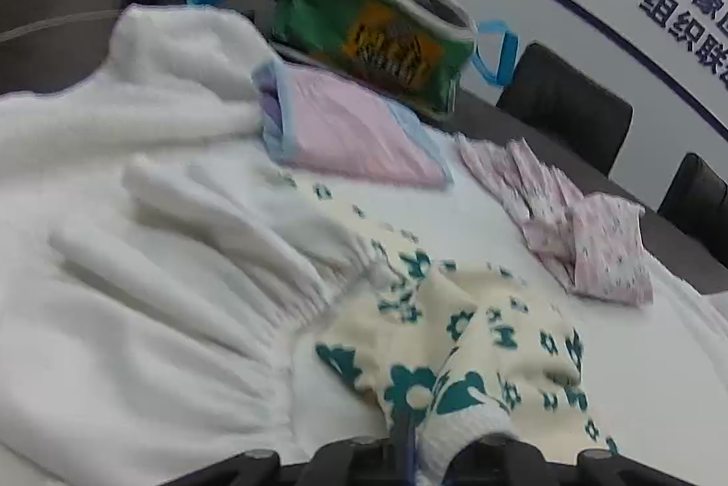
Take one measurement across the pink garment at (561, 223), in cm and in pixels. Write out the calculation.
True size ≈ 21.8 cm
Endpoints: (470, 172), (648, 273)
Size in the image = √((648 - 470)² + (273 - 172)²) = 205 px
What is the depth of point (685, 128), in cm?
248.9
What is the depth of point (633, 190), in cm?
274.2
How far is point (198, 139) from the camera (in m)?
0.291
